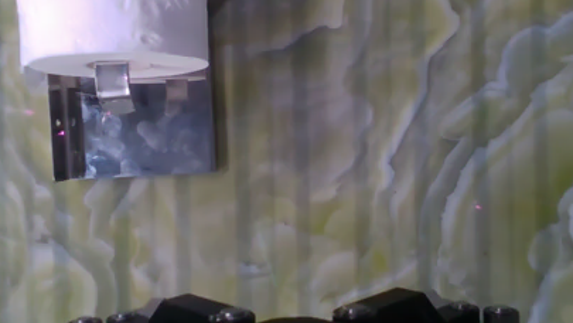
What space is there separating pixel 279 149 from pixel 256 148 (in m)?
0.015

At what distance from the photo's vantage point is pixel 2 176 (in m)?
0.425

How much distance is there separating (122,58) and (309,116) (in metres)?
0.141

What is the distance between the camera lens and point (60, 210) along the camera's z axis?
42.6cm

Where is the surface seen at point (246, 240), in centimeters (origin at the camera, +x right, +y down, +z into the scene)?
(-2.6, 5.1, 42.6)

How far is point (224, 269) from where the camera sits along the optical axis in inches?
16.83

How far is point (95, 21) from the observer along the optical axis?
30.4 cm

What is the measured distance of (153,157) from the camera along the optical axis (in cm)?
41.6

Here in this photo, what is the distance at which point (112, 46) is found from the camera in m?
0.305

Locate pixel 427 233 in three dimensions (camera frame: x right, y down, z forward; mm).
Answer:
(94, 47, 424)

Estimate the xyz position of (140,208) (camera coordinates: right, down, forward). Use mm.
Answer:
(-95, 31, 426)

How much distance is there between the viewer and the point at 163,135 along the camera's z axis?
16.34 inches

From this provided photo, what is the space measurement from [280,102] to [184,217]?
9.8 cm

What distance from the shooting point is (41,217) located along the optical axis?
0.427 m

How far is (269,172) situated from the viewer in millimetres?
423

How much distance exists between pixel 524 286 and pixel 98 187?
0.288 metres

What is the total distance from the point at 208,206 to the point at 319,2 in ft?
0.502

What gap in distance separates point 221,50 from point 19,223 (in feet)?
0.568
